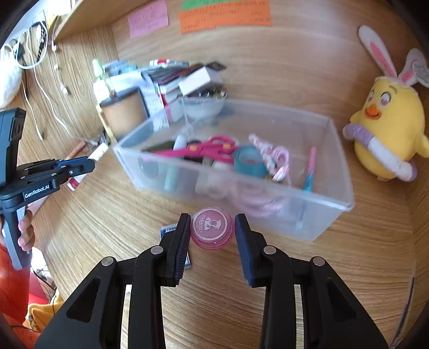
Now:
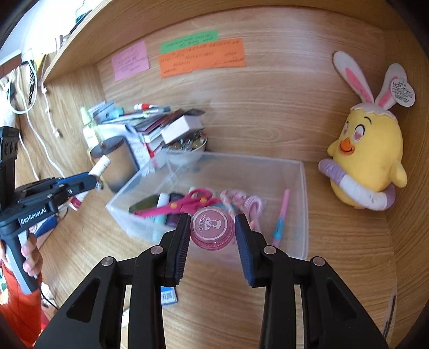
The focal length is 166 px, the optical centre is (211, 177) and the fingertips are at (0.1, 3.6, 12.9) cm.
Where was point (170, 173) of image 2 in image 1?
[186, 124]
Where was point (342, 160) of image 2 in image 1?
[369, 124]
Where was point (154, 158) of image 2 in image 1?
[168, 107]
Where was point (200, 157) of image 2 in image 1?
[220, 112]
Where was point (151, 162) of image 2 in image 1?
[165, 112]
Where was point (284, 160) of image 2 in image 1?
[312, 114]
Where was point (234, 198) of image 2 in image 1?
[260, 148]
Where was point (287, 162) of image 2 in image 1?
[316, 116]
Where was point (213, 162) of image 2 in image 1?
[234, 114]
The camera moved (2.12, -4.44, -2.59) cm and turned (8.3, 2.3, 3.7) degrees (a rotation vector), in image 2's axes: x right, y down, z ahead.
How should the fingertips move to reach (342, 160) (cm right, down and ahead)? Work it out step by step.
In image 1: (369, 124)
Lens distortion: too large to triangulate
Estimated depth: about 19.9 cm
Right of the camera: about 20.6 cm
Down from the camera: about -2.8 cm
Offset = (right, down, depth) - fingertips = (20.6, -2.8, 19.9) - (0.1, 3.6, 12.9) = (20.5, -6.4, 7.0) cm
Between the fingers? no
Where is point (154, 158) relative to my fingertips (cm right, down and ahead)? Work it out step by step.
In image 1: (168, 107)
Lens distortion: too large to triangulate
Estimated depth: about 29.2 cm
Right of the camera: about -10.5 cm
Down from the camera: about -3.5 cm
Offset = (right, down, depth) - fingertips = (-10.5, -3.5, 29.2) - (0.1, 3.6, 12.9) = (-10.6, -7.1, 16.3) cm
Between the fingers? no
